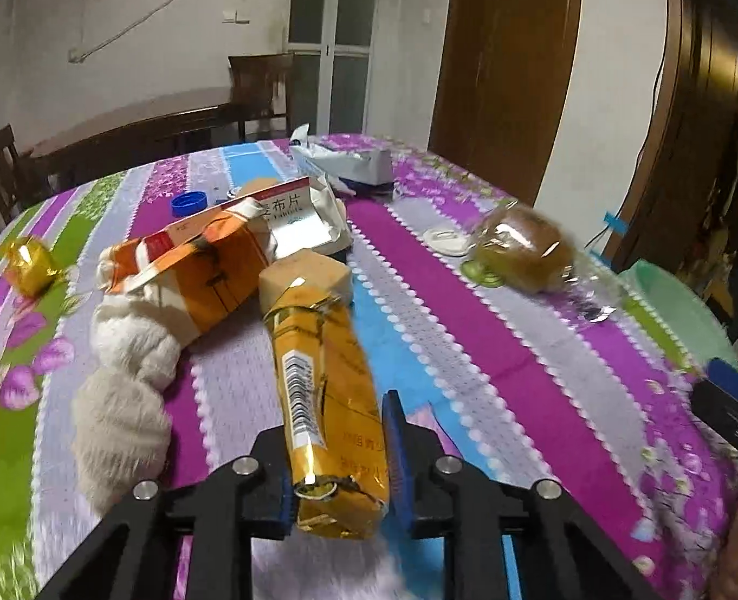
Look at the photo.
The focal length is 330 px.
From where the camera sits, does the gold foil packet @ (324, 394) lie nearer than the striped tablecloth @ (498, 356)? Return a boolean.

true

What's the additional depth of the twisted white cloth @ (129, 378) compared with the spot at pixel (442, 532)?

5.5 cm

How far away from the viewer does the bagged bun @ (525, 247) sit?

23.5 cm

Give me the range from the camera to the orange carton @ (205, 275).

15.7 cm

Of the two, the spot at pixel (189, 193) and the spot at pixel (486, 168), which one is farther back?

the spot at pixel (486, 168)

Could you figure out which of the spot at pixel (384, 241) and the spot at pixel (390, 92) is farther away?

the spot at pixel (390, 92)

